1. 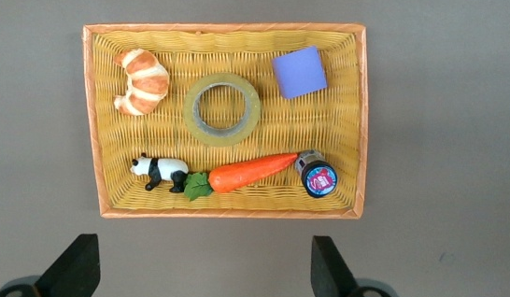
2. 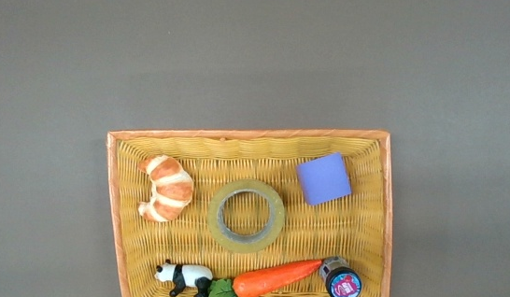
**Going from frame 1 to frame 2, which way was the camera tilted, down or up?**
Up.

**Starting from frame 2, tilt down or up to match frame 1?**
Down.

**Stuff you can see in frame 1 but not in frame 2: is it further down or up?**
Down.

